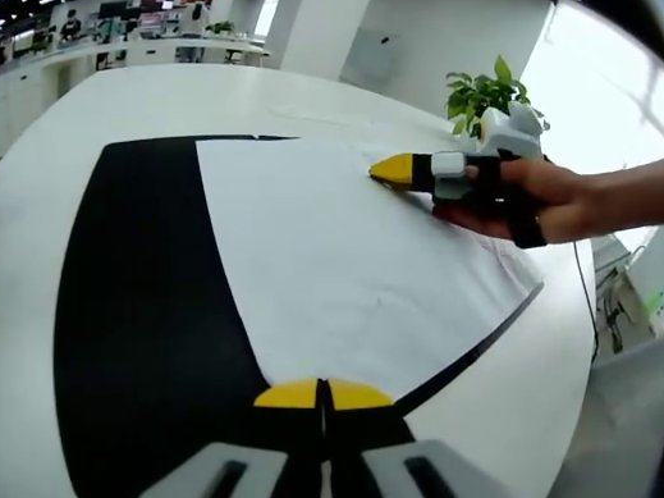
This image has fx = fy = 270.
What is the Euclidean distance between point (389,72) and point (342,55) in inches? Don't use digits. Twenty-five inches.
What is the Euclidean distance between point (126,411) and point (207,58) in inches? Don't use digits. One hundred ninety-nine inches.
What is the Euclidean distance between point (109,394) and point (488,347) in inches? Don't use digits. Ten inches.
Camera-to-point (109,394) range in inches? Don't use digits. Three inches.
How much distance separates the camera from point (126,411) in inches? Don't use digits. Three inches.
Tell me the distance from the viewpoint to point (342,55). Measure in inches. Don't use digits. Ninety-six inches.
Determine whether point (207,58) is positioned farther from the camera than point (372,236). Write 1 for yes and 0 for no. 1
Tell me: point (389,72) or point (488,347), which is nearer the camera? Point (488,347).
